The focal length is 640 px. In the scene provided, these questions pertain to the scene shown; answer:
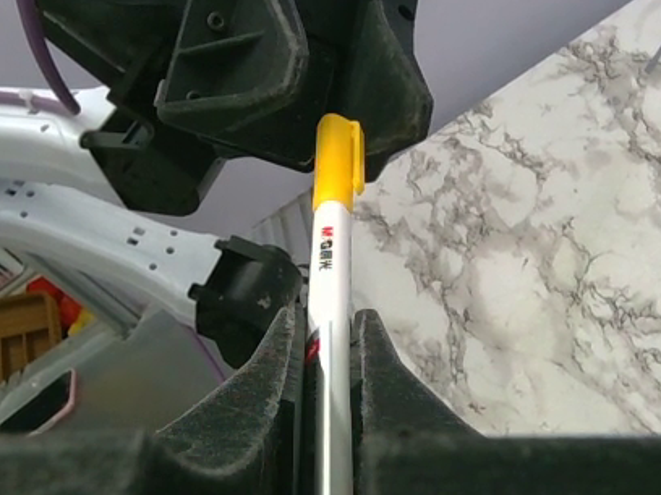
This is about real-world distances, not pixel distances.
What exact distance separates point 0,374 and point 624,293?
2.100m

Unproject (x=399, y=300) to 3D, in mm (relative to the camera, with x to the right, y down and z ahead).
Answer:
(64, 49, 589)

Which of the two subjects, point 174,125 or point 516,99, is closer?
point 174,125

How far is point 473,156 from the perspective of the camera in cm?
66.8

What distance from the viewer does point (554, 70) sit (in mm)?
686

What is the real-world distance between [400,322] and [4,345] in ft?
6.471

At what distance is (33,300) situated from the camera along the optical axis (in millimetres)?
2205

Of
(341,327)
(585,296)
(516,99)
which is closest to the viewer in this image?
(341,327)

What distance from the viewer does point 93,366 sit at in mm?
843

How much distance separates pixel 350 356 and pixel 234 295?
1.215ft

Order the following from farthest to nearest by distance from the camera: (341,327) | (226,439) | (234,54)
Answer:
(234,54)
(341,327)
(226,439)

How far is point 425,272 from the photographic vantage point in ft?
1.952

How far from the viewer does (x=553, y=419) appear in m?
0.424

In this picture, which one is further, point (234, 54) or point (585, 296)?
point (585, 296)

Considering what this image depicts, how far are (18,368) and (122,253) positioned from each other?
6.105 feet

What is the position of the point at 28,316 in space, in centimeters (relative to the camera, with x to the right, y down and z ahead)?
(-101.1, 23.0, 217.8)

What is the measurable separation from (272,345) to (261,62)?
0.323 ft

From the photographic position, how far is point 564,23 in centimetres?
73.9

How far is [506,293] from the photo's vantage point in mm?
520

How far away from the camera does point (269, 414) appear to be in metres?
0.086

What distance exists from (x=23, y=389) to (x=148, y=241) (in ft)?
1.679

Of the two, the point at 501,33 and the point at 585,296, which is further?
the point at 501,33

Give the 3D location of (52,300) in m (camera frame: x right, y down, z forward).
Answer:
(-0.938, 0.178, 2.196)
